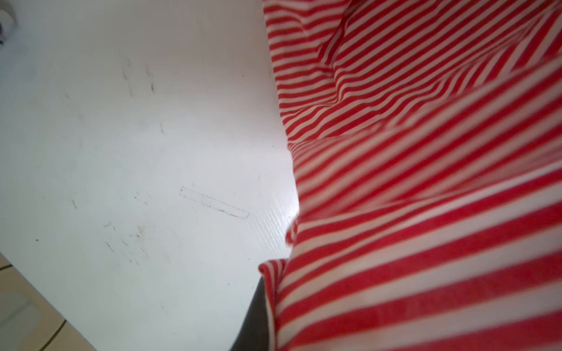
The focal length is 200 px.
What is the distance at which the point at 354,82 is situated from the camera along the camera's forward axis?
20.0 cm

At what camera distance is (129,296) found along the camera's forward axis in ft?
1.006

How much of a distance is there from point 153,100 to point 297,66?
162 millimetres

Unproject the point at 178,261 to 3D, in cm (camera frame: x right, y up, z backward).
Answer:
(-14.8, -11.7, -28.4)

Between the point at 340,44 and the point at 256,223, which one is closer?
the point at 340,44

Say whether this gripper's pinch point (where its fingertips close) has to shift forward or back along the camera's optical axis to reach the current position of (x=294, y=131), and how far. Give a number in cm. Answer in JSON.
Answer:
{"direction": "forward", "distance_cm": 12.6}

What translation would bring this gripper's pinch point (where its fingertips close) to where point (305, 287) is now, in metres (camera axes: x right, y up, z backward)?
(0.013, -0.002, -0.004)

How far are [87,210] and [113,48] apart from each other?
0.197 m

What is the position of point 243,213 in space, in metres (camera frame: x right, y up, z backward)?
(-0.049, -0.047, -0.258)

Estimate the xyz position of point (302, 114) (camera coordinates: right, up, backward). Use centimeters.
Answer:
(2.4, 6.2, -21.3)

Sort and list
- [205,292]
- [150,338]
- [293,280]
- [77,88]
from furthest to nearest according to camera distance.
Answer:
[150,338] → [205,292] → [77,88] → [293,280]

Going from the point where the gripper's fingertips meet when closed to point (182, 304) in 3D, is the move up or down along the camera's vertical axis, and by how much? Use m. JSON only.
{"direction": "down", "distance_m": 0.138}

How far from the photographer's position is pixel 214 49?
20.2cm

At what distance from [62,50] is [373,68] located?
1.057 feet

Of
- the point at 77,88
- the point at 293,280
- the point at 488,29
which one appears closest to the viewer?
the point at 293,280

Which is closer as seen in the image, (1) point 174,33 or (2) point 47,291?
(1) point 174,33

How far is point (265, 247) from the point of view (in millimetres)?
273

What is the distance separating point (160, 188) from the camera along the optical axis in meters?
0.250

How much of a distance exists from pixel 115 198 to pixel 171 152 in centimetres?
10.1

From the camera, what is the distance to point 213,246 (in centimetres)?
27.4

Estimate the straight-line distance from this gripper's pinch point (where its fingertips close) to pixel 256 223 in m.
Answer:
0.171

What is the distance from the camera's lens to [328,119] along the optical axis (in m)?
0.209

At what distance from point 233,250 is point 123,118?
203mm

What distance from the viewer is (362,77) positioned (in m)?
0.199

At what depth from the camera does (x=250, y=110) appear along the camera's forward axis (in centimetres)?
21.8

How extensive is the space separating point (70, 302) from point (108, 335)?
80 millimetres

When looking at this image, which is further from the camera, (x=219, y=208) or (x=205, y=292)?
(x=205, y=292)
